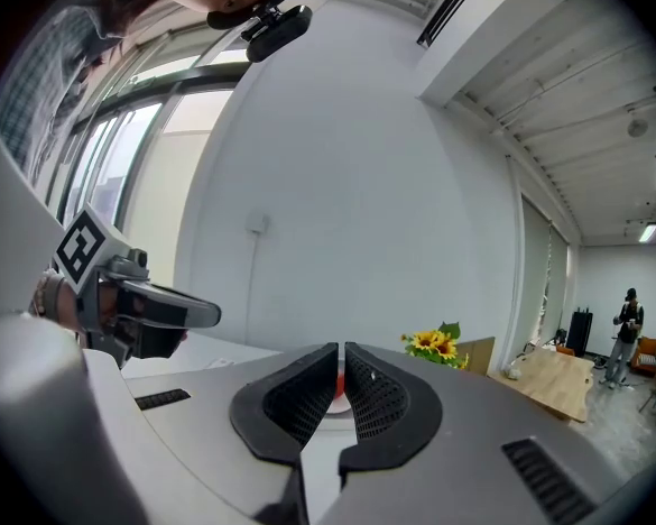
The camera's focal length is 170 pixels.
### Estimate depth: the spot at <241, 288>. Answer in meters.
0.700 m

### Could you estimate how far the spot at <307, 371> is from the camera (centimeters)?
7.9 cm

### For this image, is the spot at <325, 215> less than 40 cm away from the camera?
nope

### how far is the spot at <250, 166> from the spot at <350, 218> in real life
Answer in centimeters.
53.3 cm

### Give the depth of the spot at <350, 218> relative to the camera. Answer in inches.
30.0 in

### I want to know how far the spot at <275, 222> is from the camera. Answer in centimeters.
72.2 cm

